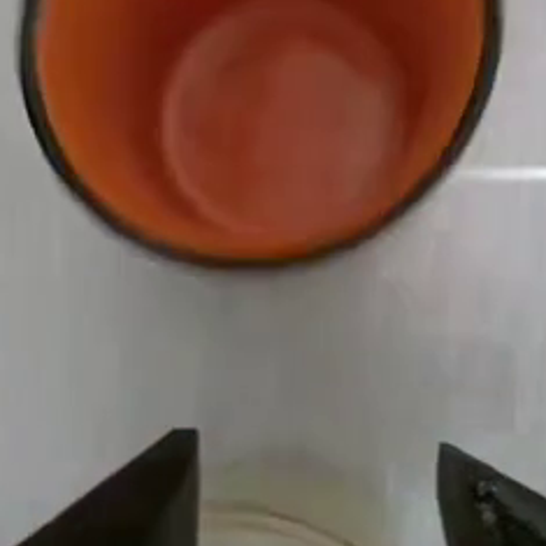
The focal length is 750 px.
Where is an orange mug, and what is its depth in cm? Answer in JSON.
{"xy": [261, 40], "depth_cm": 25.4}
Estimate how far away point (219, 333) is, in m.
0.279
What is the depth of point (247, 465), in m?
0.278
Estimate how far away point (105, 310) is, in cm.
28.7
